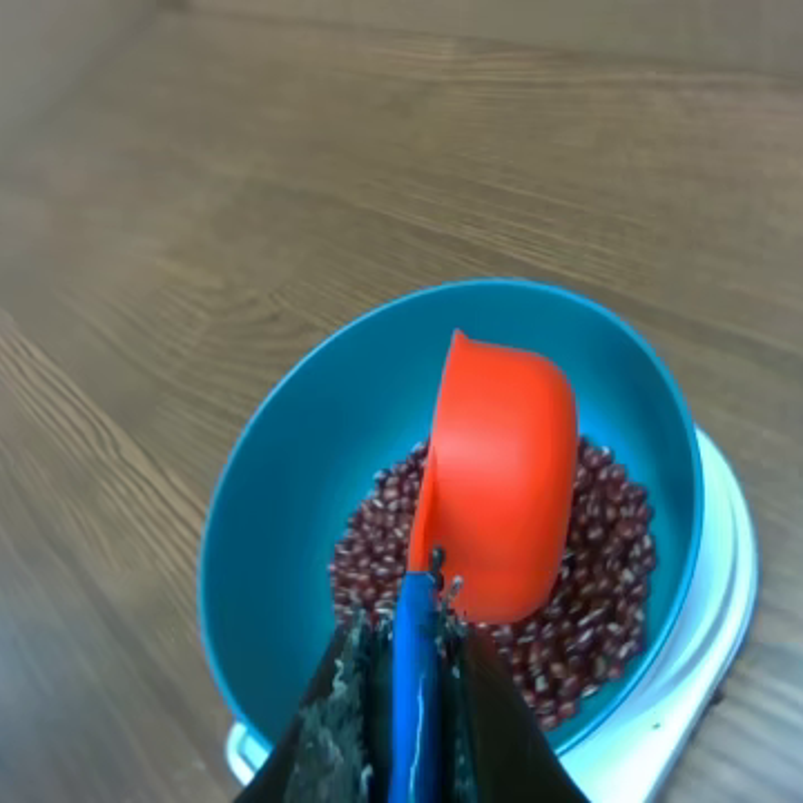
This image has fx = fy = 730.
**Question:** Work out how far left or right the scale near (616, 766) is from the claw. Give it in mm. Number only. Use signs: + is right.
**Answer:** +59

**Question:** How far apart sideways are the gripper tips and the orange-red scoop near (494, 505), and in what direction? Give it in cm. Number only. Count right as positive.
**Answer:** +1.2

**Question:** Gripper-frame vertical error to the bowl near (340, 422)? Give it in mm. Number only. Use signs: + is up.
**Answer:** -60

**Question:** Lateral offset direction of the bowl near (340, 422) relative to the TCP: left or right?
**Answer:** left

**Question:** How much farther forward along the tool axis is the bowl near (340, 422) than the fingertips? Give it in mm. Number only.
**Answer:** 191

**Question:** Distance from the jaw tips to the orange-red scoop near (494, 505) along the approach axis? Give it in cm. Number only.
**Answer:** 5.3

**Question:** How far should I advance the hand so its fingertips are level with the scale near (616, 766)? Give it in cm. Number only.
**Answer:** 9.3

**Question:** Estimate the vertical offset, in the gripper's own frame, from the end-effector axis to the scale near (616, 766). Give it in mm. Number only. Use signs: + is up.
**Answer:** -137

